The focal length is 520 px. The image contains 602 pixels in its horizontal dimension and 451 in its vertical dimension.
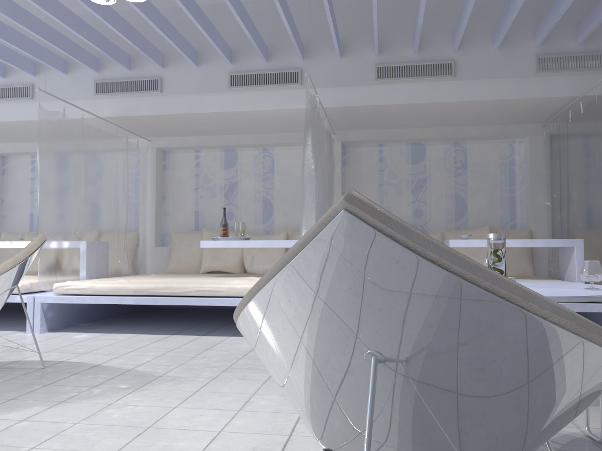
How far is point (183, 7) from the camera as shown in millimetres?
3857

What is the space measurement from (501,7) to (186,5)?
9.13ft

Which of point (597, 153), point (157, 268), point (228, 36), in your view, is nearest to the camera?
point (597, 153)

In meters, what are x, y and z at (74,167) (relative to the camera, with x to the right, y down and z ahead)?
(-2.05, -0.53, 4.73)

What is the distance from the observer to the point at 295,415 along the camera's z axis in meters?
2.08

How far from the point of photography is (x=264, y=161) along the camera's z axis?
6.19m

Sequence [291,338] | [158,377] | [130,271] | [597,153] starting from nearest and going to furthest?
[291,338] < [158,377] < [597,153] < [130,271]

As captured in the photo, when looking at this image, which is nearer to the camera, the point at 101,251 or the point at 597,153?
the point at 597,153

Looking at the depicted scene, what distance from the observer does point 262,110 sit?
4.98 m

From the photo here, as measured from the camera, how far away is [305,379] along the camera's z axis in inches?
42.3

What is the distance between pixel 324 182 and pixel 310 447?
9.98ft

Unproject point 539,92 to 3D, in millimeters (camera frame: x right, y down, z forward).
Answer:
(2101, -1171, 4583)

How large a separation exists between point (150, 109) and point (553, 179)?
405 centimetres

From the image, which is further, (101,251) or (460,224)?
(460,224)

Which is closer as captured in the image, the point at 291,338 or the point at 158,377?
the point at 291,338

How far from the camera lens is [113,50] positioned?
488 cm

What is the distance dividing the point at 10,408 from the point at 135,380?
60 cm

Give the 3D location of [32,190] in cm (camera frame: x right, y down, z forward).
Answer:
(-343, -45, 666)

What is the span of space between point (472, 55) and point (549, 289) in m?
3.56

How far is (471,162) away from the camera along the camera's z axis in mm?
5812

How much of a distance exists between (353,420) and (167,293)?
10.4 ft

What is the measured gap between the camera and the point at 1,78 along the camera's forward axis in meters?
5.44

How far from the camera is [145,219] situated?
6.08 metres
